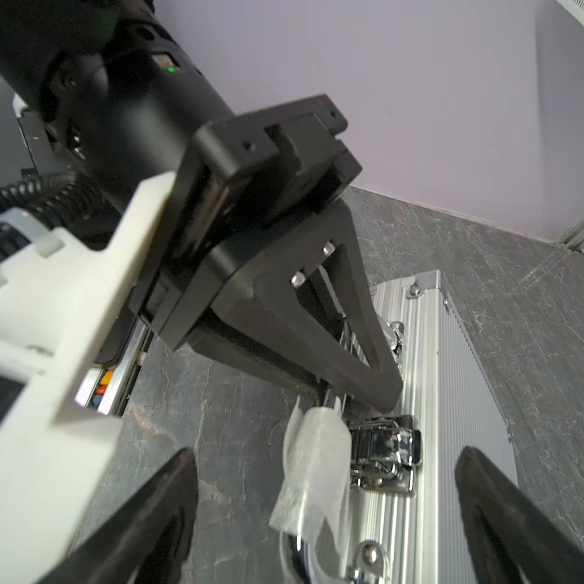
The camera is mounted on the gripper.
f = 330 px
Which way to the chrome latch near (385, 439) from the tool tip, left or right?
right
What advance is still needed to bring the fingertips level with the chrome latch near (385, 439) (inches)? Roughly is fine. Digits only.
1
